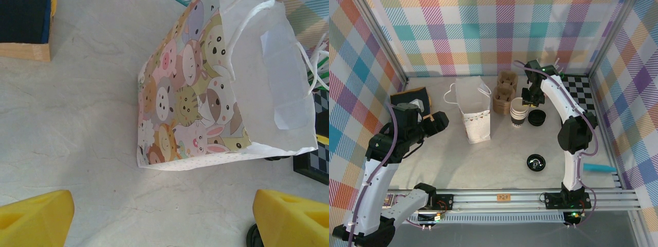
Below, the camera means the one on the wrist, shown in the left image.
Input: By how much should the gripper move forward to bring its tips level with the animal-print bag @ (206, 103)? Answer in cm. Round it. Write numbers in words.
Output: Fourteen centimetres.
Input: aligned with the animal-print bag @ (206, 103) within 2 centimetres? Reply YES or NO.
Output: NO.
